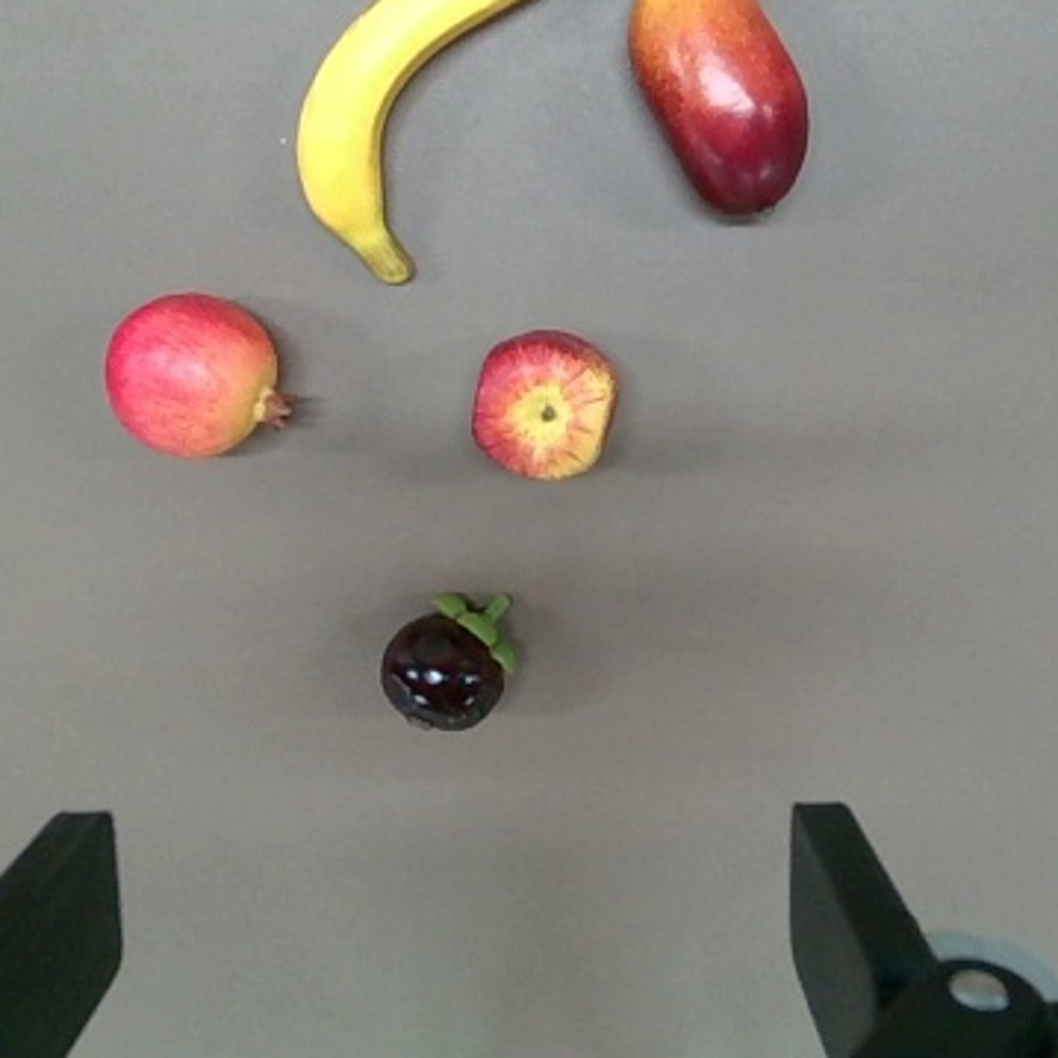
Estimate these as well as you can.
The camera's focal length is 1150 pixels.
Does the red fruit at (187,361) have a width above 1in?
A) Yes
B) No
A)
State which way the red fruit at (187,361) must move sideways for it to be horizontally centred in the photo.
A) right
B) left
A)
